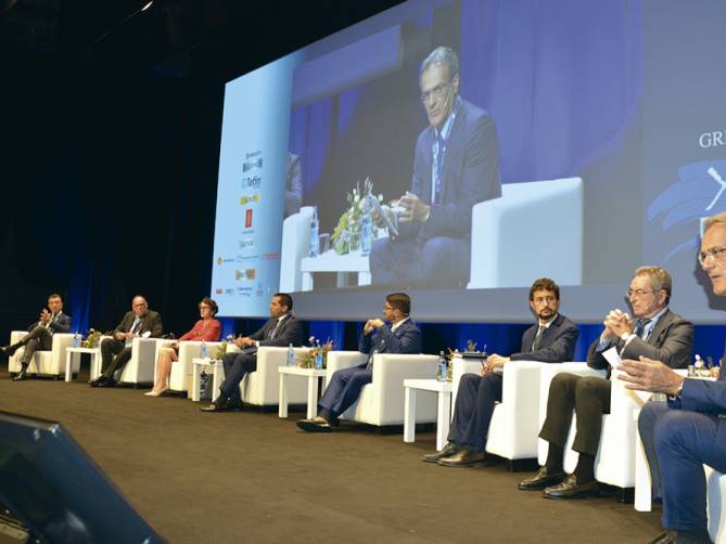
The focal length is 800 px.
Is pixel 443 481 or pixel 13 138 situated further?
pixel 13 138

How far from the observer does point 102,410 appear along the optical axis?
613 centimetres

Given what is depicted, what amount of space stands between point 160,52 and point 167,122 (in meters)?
2.07

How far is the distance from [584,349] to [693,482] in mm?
2768

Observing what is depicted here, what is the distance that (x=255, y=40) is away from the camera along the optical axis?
9.02 meters

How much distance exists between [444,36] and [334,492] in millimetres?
3880

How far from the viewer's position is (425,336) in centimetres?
635

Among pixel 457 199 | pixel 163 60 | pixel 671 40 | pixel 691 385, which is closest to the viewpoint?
pixel 691 385

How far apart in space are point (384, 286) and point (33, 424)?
210 inches

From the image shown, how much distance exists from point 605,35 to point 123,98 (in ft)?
27.7

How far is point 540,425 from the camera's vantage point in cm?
403

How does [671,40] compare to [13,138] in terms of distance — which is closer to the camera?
[671,40]

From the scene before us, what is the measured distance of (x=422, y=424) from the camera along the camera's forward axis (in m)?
5.75

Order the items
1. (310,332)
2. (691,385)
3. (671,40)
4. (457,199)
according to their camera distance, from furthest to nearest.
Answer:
(310,332) → (457,199) → (671,40) → (691,385)

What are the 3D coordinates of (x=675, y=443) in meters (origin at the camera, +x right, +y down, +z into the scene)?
(0.90, 0.49, 2.25)

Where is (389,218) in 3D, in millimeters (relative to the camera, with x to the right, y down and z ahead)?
(210, -429, 6365)

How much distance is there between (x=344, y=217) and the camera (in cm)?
687

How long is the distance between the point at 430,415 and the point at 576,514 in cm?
253

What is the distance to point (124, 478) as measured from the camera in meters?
3.47

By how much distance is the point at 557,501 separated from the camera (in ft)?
10.9

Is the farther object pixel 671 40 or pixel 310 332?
pixel 310 332

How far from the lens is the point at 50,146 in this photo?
12.1 m

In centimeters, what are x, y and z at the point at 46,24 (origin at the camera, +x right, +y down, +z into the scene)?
(-443, -347, 1142)
